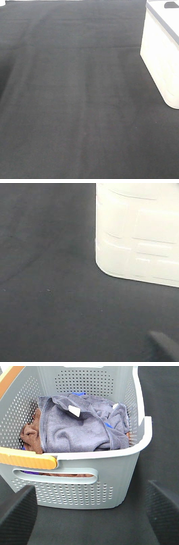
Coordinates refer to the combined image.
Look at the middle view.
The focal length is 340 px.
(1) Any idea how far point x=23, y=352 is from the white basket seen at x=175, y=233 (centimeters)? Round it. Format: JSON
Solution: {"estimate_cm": 21}
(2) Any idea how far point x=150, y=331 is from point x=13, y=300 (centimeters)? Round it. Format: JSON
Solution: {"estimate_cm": 17}
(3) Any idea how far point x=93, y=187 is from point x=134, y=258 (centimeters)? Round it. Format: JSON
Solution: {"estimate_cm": 21}
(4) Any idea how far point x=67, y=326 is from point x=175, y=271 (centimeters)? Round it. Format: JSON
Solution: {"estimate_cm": 15}
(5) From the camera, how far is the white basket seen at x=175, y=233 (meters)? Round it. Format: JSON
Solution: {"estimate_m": 0.37}
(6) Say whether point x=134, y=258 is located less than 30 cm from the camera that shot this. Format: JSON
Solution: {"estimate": false}
